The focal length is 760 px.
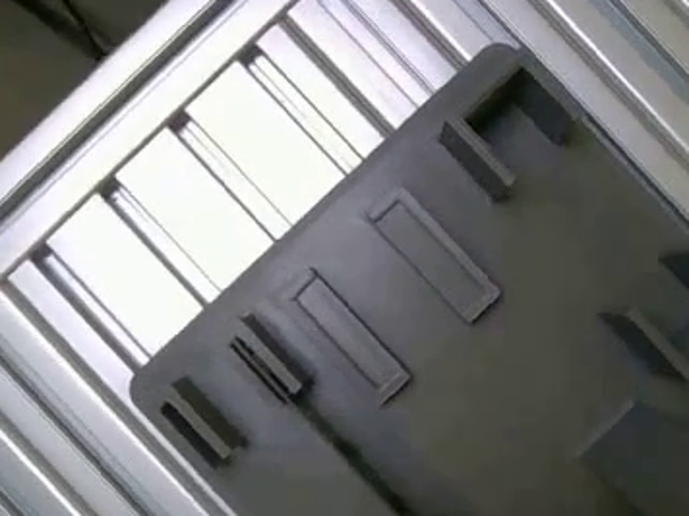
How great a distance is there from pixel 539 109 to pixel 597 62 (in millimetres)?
44

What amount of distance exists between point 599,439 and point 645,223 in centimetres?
8.7

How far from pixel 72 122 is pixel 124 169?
0.091 ft

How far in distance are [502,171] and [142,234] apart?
150 mm

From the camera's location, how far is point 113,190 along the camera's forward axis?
0.322 m

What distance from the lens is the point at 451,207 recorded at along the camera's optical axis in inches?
11.85

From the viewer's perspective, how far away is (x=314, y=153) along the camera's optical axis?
0.315m

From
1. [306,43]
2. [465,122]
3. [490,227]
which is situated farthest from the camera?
[306,43]

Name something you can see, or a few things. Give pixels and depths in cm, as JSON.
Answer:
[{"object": "fixture plate", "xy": [535, 381], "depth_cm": 29.4}]

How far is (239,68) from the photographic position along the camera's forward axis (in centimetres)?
31.9

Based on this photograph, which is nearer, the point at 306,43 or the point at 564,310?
the point at 564,310

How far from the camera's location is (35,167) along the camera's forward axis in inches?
12.55

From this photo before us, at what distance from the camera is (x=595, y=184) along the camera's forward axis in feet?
0.980

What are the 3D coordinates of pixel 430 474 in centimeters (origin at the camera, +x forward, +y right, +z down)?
(29.5, 3.4, 8.6)

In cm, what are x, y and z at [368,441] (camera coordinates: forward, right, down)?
(29.8, 1.0, 7.3)

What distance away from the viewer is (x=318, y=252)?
30.4 centimetres

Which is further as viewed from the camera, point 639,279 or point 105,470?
point 105,470

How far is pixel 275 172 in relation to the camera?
0.315 m
